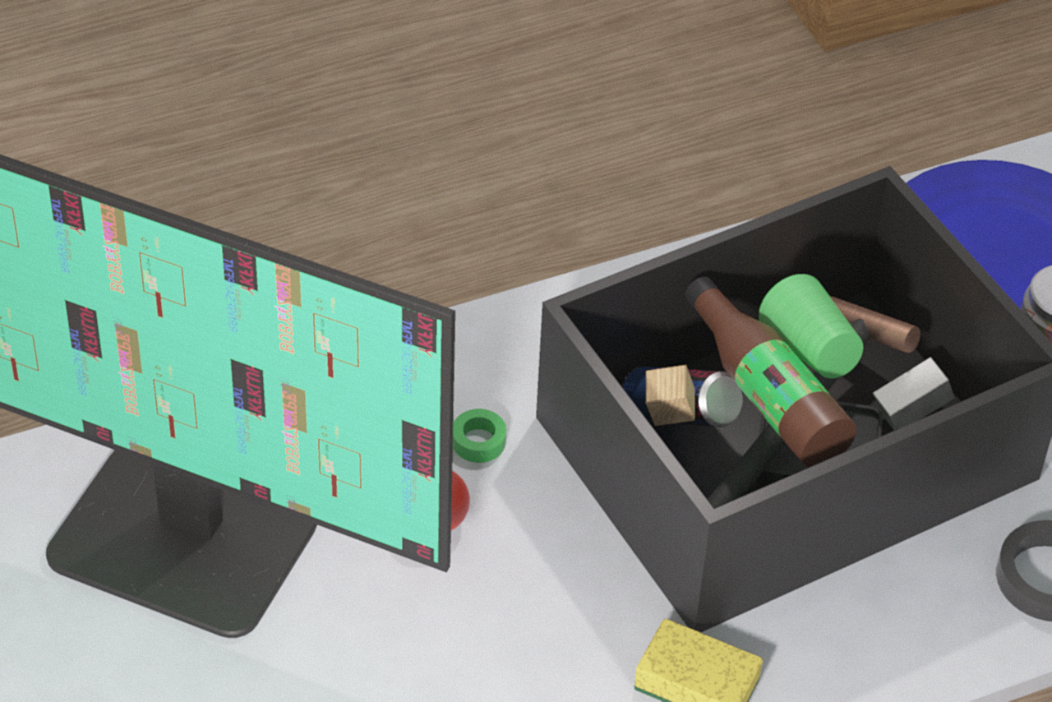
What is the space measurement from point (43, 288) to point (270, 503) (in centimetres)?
28.5

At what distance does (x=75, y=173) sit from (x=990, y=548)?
1834 mm

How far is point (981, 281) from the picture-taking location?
252.7cm

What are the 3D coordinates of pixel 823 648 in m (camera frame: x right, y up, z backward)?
(0.276, -0.277, -2.442)

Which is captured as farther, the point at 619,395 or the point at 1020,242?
the point at 1020,242

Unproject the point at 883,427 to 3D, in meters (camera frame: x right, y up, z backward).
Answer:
(0.356, -0.077, -2.619)

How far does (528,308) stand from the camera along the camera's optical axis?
2.714 metres

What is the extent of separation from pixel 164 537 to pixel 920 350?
2.588ft

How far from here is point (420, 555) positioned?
234.8 cm

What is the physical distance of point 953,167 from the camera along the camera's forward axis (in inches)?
112.15

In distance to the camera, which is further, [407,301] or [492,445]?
[492,445]

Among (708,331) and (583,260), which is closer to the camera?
(708,331)

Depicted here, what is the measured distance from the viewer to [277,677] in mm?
2401

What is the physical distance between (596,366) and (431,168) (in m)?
1.545

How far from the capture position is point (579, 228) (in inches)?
152.31

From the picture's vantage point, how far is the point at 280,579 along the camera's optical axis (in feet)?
8.079

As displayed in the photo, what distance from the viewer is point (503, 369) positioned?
265.7 centimetres
